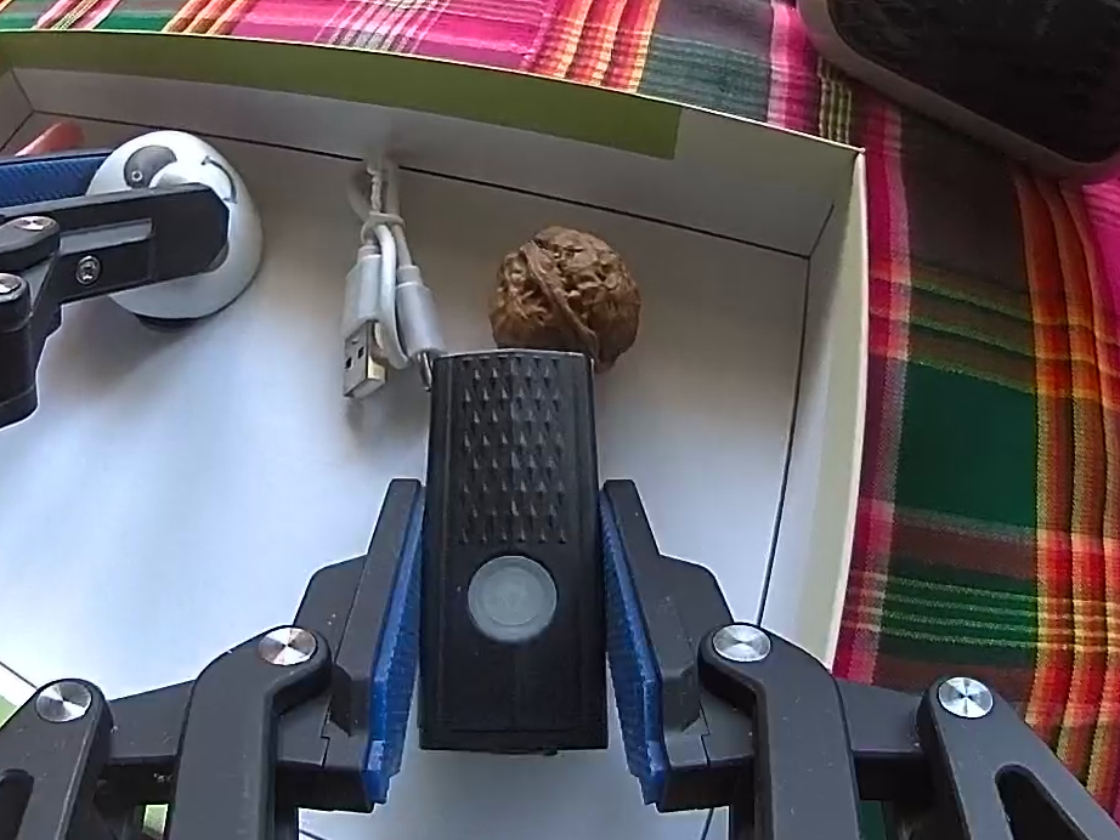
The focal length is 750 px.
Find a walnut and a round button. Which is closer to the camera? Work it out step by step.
Walnut: at (567, 301), depth ≈ 12.9 cm
Round button: at (514, 600), depth ≈ 10.1 cm
Depths: 10.1 < 12.9
Answer: round button
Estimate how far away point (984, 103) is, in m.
0.16
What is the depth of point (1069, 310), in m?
0.15
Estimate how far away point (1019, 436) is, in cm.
13.5
